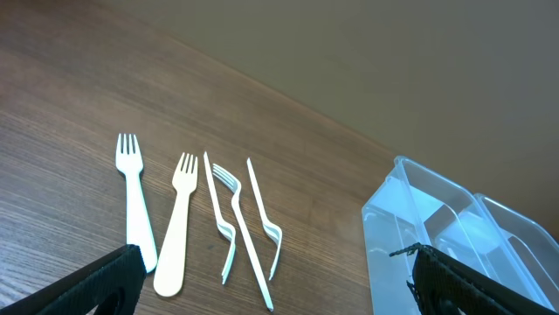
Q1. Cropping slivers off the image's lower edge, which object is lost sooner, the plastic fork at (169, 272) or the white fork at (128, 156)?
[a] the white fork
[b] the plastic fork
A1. [b] the plastic fork

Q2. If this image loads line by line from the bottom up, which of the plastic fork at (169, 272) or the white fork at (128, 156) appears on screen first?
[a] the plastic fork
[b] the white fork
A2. [a] the plastic fork

